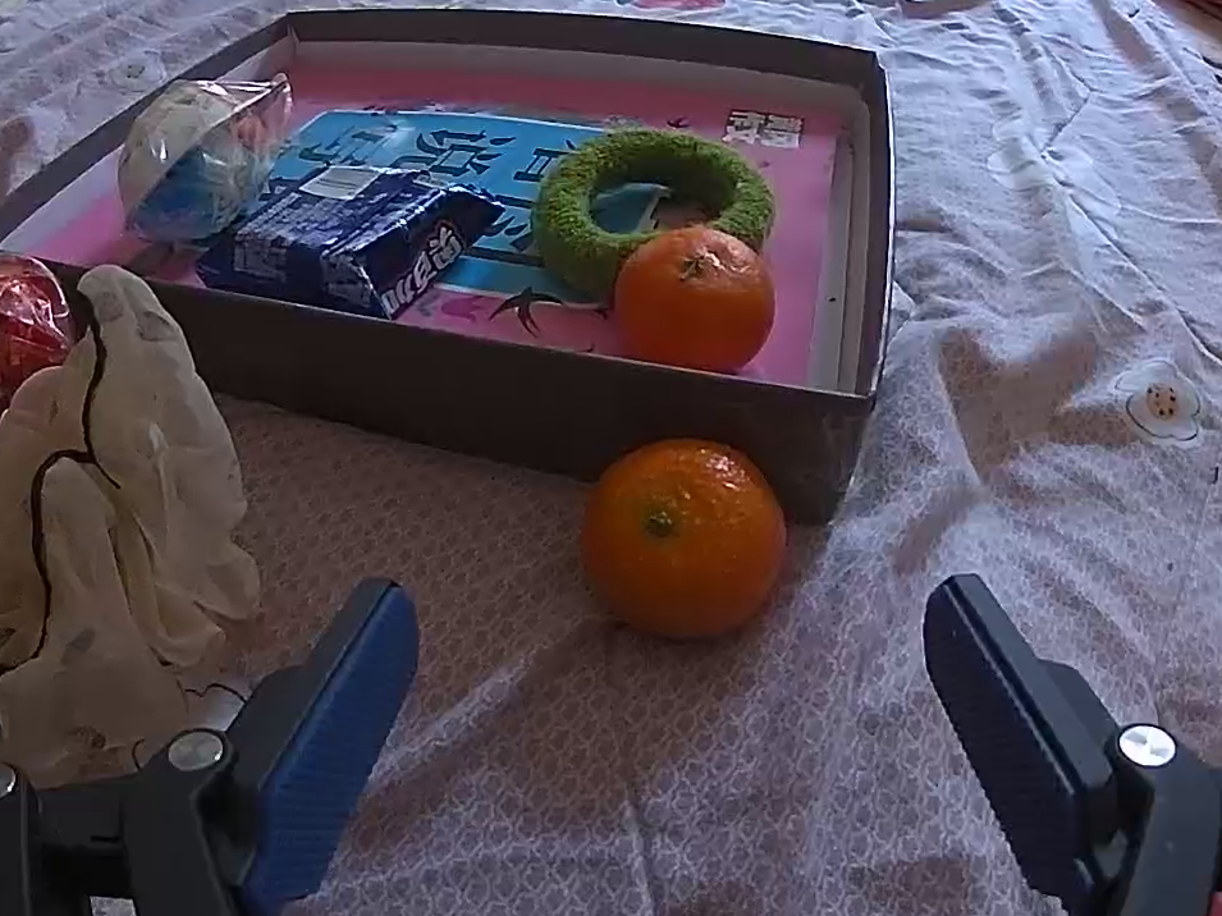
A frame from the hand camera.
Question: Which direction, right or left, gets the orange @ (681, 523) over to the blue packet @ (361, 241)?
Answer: Left

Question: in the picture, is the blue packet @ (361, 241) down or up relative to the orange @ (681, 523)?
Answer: Up

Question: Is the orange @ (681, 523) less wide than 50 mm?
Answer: Yes

